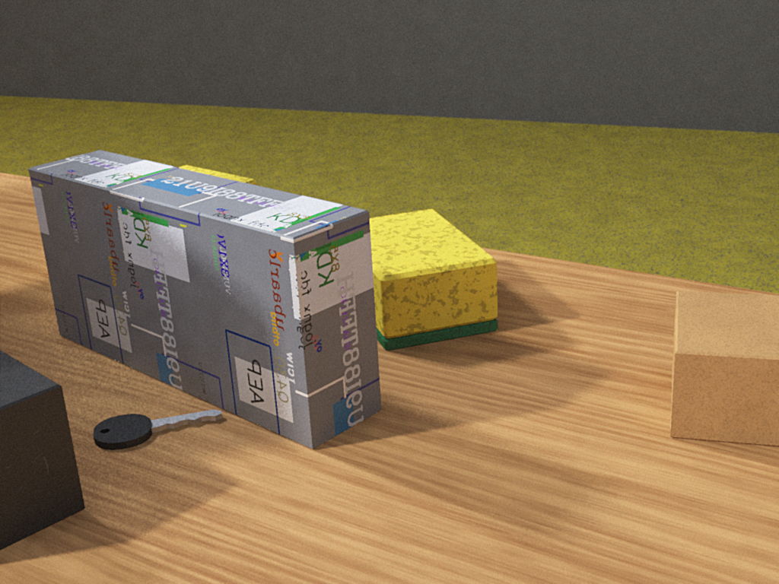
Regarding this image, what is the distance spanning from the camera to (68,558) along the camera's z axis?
0.353 m

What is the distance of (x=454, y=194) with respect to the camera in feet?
9.244

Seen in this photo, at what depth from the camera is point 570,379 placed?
1.503ft

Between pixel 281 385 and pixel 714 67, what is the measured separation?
3137mm

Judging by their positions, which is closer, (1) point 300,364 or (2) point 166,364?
(1) point 300,364

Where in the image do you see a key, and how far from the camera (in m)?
(141, 428), 0.429 m

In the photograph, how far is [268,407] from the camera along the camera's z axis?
16.68 inches

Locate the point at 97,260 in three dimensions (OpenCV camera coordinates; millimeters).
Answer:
(-137, -15, 481)

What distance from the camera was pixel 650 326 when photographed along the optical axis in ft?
1.658

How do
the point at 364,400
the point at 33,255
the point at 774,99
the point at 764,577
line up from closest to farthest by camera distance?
the point at 764,577
the point at 364,400
the point at 33,255
the point at 774,99

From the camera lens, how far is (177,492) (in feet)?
1.275

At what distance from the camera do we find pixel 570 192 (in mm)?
2774

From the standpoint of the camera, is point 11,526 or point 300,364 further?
point 300,364

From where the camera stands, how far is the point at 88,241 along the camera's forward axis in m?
0.481

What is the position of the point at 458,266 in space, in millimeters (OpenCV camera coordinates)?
(33, -12, 491)

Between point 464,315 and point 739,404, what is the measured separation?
148mm

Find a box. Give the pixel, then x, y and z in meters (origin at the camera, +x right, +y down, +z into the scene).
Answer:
(216,288), at (-0.071, -0.001, 0.422)

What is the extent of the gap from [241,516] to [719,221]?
2.295m

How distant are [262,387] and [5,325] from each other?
0.660 feet
